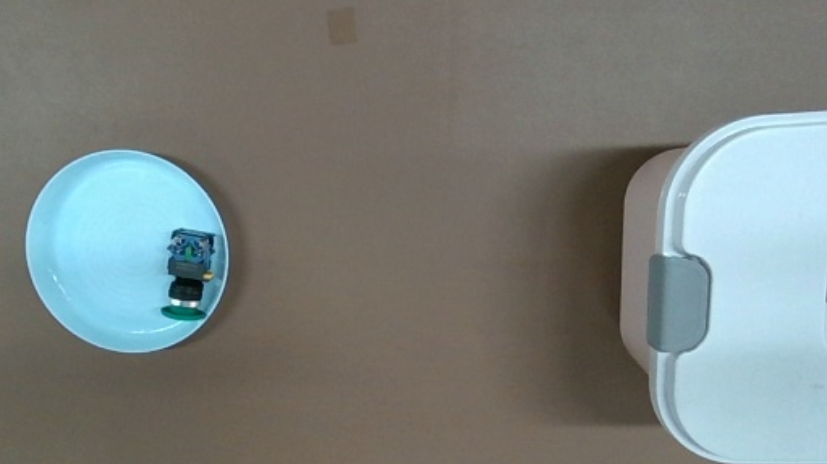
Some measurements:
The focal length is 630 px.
(1) Estimate the light blue plate at (107, 210)'s real width, not how big it looks in the image.
1) 94 millimeters
2) 23 millimeters
3) 187 millimeters
4) 47 millimeters
Solution: 3
(2) Estimate the camera's range to the light blue plate at (107, 210).
1) 573 millimeters
2) 1346 millimeters
3) 878 millimeters
4) 374 millimeters
Solution: 1
